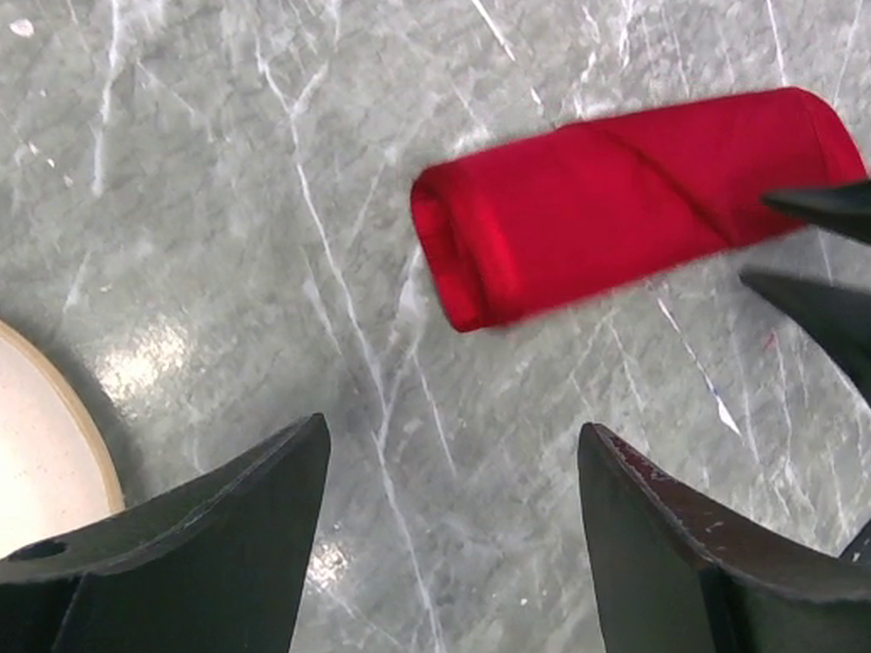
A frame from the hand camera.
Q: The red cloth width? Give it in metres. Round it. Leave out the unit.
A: 0.08
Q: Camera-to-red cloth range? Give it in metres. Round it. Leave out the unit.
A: 0.28
